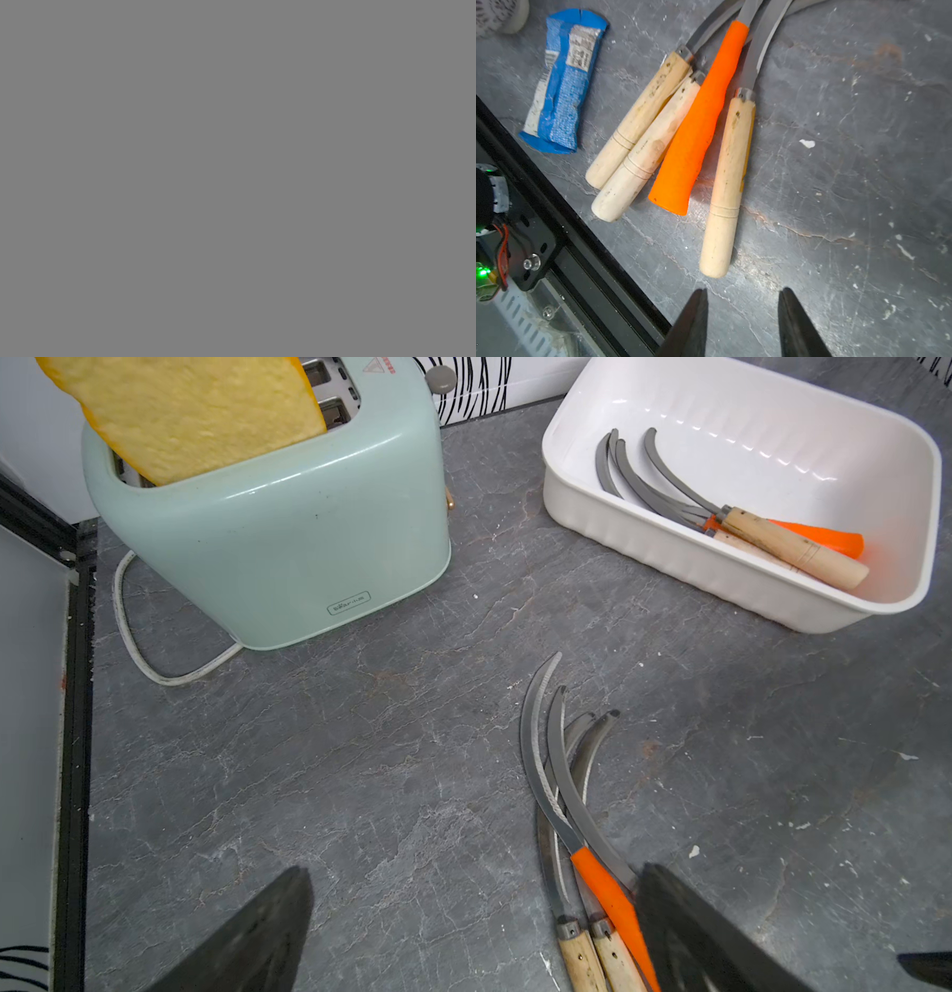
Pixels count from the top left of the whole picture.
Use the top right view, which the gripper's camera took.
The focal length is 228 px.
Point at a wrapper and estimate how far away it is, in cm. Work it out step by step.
Pixel: (565, 80)
Edges: (545, 151), (580, 9)
Size in the image = sqrt((580 - 545)**2 + (151 - 9)**2) = 146 px
True size ~ 13.4 cm
Depth = focal length * true size / size in the image = 228 * 13.4 / 146 = 20.9 cm
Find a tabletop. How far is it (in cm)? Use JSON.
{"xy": [917, 179], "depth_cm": 15.9}
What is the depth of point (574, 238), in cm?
22.7
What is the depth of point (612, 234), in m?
0.219
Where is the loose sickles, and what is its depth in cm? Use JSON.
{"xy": [688, 127], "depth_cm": 17.2}
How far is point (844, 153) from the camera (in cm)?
17.1
